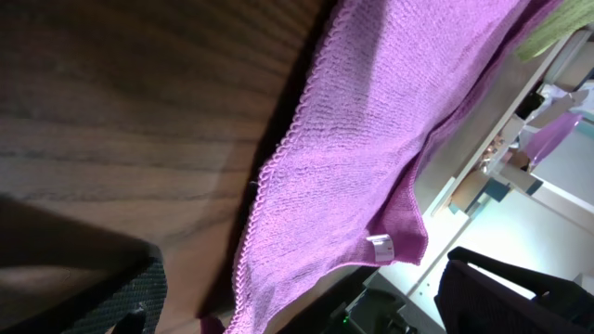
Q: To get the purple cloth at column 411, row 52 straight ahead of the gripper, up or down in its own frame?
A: up
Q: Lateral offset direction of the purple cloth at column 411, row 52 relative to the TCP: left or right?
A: right
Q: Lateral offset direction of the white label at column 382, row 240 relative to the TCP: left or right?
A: right
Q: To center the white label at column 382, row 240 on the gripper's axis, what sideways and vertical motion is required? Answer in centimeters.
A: 7.9 cm right / 11.4 cm down
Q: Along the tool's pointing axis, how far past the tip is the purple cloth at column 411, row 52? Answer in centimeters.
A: 8.1 cm
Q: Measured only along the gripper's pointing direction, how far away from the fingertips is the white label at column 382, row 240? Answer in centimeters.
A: 15.3 cm
